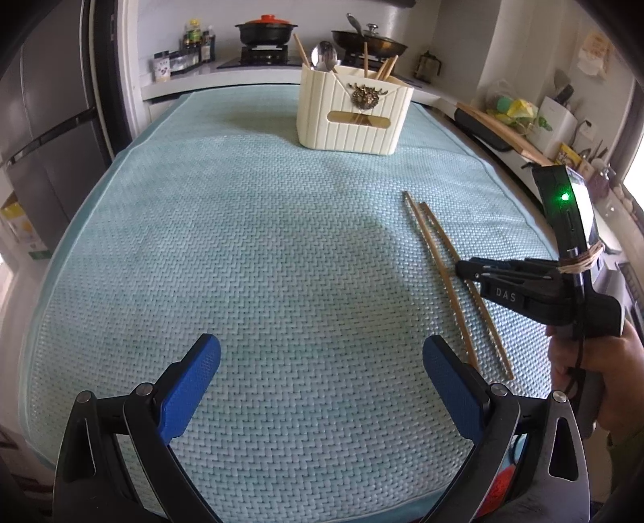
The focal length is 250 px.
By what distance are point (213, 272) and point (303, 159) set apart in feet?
0.703

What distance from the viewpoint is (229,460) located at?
11.3cm

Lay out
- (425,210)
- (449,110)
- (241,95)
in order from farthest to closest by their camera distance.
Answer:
1. (449,110)
2. (241,95)
3. (425,210)

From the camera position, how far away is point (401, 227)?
0.267 m

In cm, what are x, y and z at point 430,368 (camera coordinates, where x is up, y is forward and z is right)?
(-4.7, 9.9, 5.1)

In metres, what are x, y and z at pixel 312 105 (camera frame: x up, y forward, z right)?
(0.225, 0.294, -0.010)

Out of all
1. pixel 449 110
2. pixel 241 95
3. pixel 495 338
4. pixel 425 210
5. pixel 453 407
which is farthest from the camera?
pixel 449 110

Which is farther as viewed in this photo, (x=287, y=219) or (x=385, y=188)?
(x=385, y=188)

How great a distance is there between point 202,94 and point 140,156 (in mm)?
392

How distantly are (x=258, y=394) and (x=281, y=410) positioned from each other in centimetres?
1.8

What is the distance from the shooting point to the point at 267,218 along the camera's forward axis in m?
0.245

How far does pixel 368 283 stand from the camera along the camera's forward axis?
21.1cm

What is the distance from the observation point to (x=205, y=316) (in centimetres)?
17.4

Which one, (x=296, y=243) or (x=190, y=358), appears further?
(x=296, y=243)

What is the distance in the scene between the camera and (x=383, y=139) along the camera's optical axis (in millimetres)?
345

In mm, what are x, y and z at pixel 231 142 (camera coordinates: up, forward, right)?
(197, 343, -140)

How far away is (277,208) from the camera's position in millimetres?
256

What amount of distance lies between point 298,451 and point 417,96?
0.955m

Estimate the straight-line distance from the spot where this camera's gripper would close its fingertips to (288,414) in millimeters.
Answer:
65

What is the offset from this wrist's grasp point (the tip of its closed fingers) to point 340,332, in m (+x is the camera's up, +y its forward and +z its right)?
(-0.015, 0.049, 0.016)

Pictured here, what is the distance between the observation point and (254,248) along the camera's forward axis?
221 millimetres

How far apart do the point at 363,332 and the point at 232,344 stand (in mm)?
97

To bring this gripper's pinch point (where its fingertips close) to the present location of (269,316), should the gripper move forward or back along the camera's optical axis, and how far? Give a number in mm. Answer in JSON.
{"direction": "forward", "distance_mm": 52}

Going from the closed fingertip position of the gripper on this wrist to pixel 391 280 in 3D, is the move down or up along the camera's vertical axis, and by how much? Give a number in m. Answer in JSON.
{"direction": "up", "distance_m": 0.023}

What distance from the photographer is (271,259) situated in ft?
0.705

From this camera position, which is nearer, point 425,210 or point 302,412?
point 302,412

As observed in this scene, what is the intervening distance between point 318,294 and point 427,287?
4.04 inches
